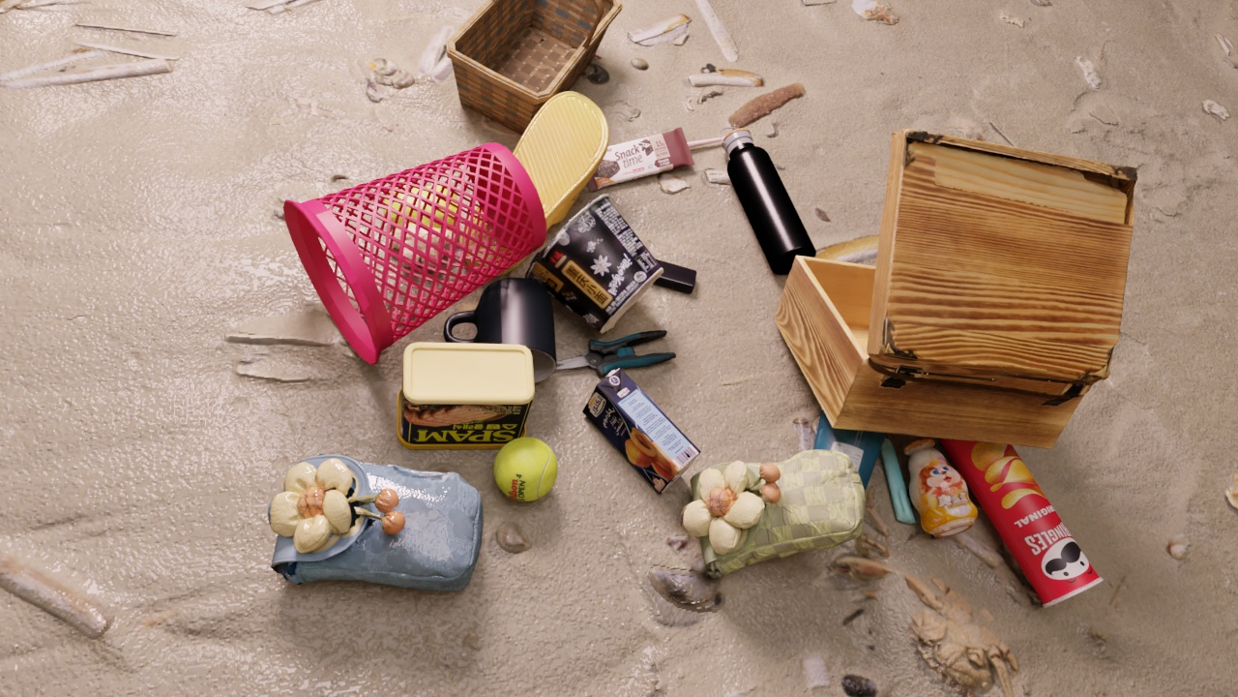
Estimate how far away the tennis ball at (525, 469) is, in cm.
90.9
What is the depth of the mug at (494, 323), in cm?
97.6
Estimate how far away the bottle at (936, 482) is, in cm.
101.4
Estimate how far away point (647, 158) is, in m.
1.18
